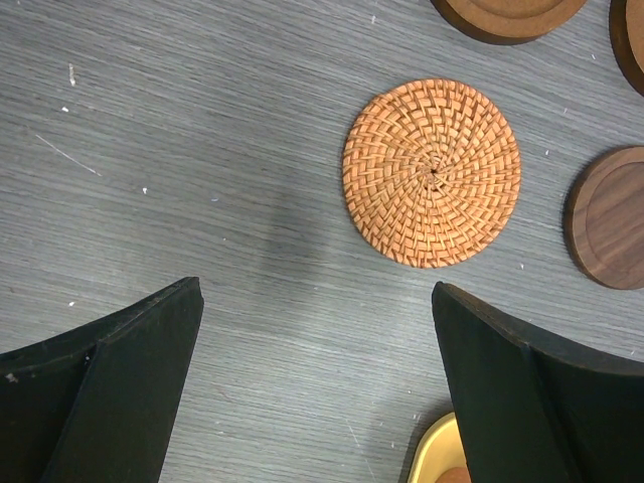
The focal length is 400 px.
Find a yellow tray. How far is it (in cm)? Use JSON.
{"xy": [439, 453], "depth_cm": 23.8}
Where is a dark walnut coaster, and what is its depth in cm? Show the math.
Location: (605, 210)
Opposite edges: (604, 157), (604, 284)
Apparent size = 284 − 157 = 127 px
Real size ≈ 7.8 cm
Distance from the camera = focal length × real size ÷ apparent size = 400 × 7.8 ÷ 127 = 24.6 cm
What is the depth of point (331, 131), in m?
0.219
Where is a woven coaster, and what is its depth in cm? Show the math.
Location: (433, 165)
Opposite edges: (431, 79), (431, 266)
Apparent size = 266 − 79 = 187 px
Real size ≈ 10.5 cm
Distance from the camera = focal length × real size ÷ apparent size = 400 × 10.5 ÷ 187 = 22.5 cm
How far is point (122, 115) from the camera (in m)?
0.204
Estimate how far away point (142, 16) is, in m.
0.201
